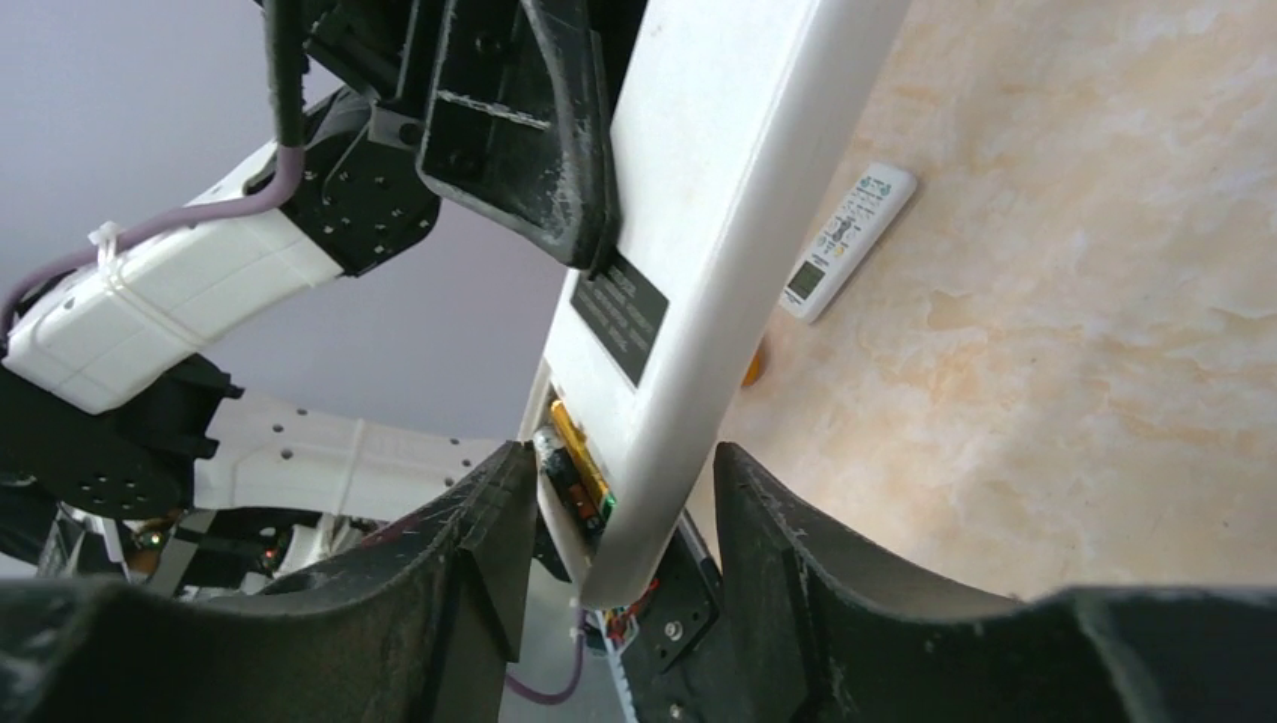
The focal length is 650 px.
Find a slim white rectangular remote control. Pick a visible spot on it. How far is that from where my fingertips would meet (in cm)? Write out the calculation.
Where the fingertips would meet: pixel (621, 456), depth ~ 14.9 cm
Slim white rectangular remote control: pixel (875, 199), depth ~ 48.1 cm
Ahead = object depth - fingertip depth = 48.1 - 14.9 = 33.2 cm
Right of the fingertips ~ 17.9 cm
Down from the fingertips ~ -14.4 cm
Total distance = sqrt(ahead**2 + right**2 + down**2) = sqrt(33.2**2 + 17.9**2 + (-14.4)**2) = 40.4 cm
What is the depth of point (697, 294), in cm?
10.0
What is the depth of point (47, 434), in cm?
33.4
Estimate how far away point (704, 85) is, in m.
0.10
